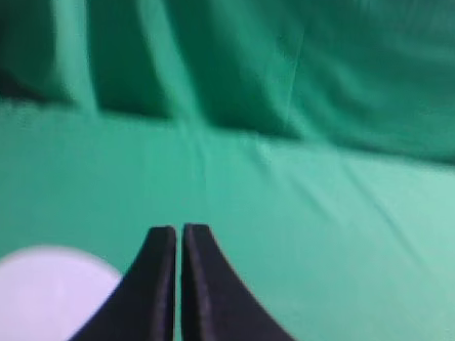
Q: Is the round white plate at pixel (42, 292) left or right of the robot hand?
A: Left
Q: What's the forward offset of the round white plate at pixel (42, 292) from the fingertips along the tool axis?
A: 20.0 centimetres
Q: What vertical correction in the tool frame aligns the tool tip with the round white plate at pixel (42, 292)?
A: Down by 16.9 centimetres
